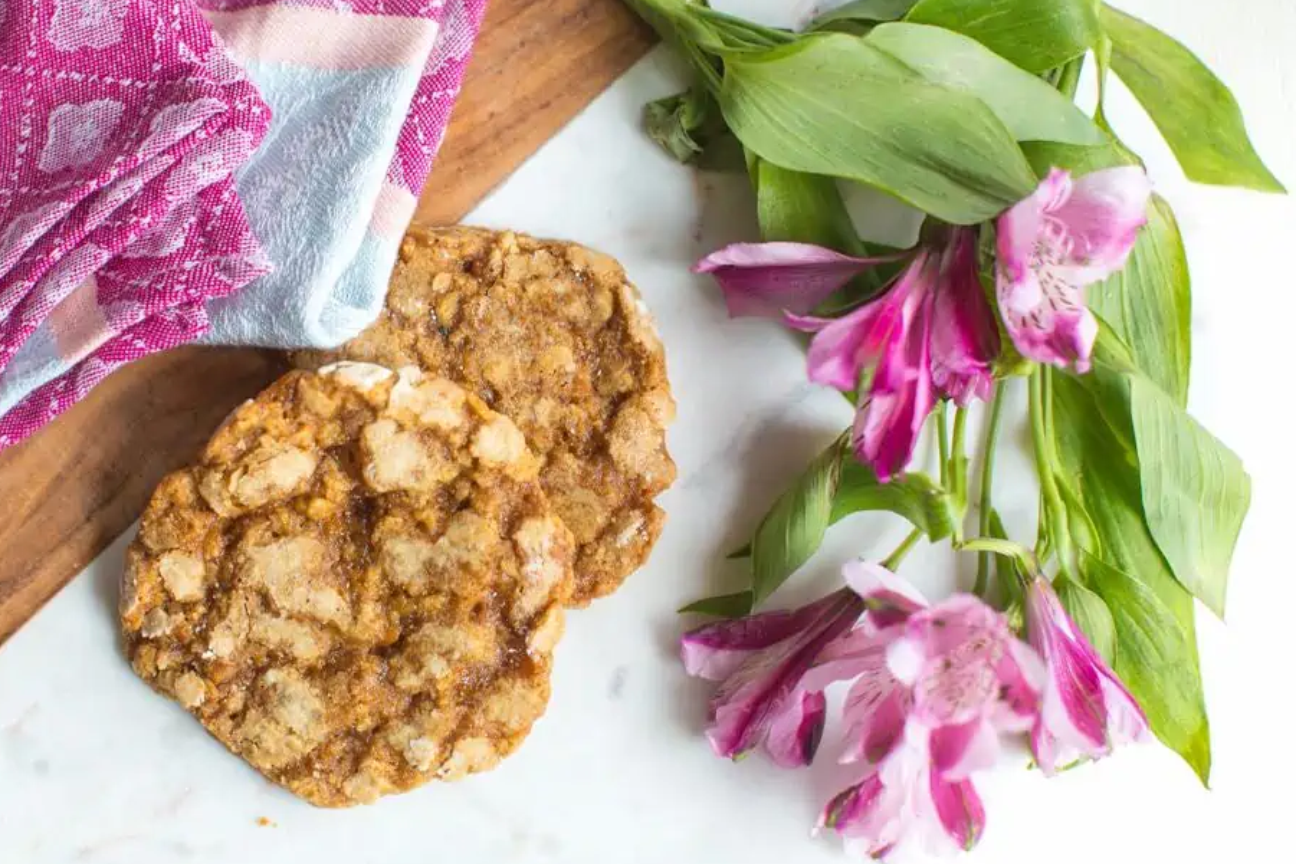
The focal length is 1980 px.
Give me the width of the golden brown cookie at (x=351, y=584), please. Give it in inches. Answer: around 3.6 inches
Give me the width of the pink alstroemeria flower at (x=878, y=331), please. Give it in inches. Answer: around 2.3 inches
Could you tell me how far apart the pink alstroemeria flower at (x=878, y=331) and the green leaf at (x=1131, y=558) really are? Give it in inches. Answer: around 3.1 inches
